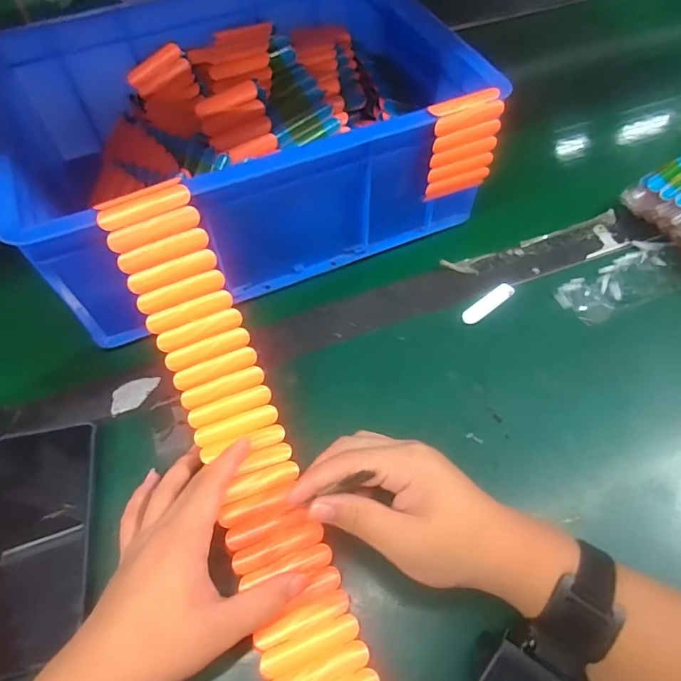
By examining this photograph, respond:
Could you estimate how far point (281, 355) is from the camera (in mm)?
436

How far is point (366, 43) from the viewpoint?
1.866 ft

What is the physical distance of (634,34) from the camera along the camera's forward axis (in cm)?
147.6

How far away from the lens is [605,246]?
0.51 m

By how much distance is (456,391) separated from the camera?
0.43m

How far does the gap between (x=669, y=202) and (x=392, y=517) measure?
41.4 centimetres

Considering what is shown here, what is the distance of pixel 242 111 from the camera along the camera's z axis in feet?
1.52

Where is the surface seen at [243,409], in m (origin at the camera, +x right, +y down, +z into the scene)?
(-0.074, 0.053, 0.390)

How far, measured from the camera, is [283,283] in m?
0.49

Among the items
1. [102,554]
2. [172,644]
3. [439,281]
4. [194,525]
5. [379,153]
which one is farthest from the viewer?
[439,281]

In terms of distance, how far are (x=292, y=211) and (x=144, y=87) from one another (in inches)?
10.14

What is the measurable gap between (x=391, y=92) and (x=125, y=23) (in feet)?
0.94

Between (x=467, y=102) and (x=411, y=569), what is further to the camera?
(x=467, y=102)

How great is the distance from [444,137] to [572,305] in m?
0.19

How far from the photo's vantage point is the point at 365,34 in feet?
1.85

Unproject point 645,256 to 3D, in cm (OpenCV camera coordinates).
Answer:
(29.7, -8.2, 49.5)

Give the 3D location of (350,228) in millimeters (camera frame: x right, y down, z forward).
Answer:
(9, -105, 476)

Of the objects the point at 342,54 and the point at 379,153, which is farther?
the point at 342,54

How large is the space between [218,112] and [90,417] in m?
0.29

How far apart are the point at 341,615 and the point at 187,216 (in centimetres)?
28.9

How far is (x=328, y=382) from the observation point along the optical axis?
1.420 feet

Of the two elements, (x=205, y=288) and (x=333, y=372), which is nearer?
(x=205, y=288)

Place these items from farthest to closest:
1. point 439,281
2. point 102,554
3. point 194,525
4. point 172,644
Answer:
1. point 439,281
2. point 102,554
3. point 194,525
4. point 172,644
